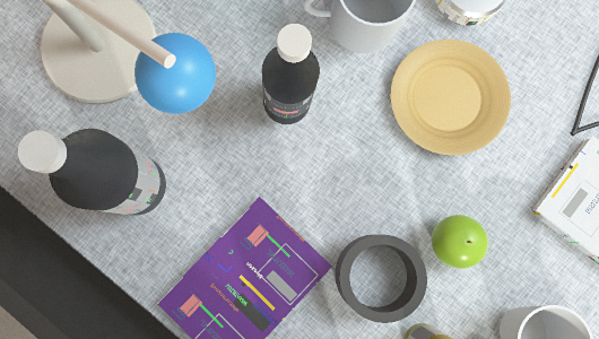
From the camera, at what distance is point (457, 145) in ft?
2.321

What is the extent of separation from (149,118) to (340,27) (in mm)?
264

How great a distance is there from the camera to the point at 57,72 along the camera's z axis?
690mm

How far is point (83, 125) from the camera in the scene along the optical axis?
2.290ft

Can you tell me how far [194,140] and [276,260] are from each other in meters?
0.181

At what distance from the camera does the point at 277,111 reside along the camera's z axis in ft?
2.119

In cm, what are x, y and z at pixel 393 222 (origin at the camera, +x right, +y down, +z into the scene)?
(11.5, 6.5, 70.5)

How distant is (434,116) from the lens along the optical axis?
28.30 inches

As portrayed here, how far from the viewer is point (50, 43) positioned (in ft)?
2.275

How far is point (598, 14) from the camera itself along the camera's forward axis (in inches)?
29.49

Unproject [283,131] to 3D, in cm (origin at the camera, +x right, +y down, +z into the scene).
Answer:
(-2.1, -4.8, 71.1)

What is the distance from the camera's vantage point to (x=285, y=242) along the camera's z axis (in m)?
0.685

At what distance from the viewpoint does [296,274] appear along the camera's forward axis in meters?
0.682

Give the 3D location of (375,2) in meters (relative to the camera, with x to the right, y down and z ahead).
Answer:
(0.098, -0.216, 0.732)
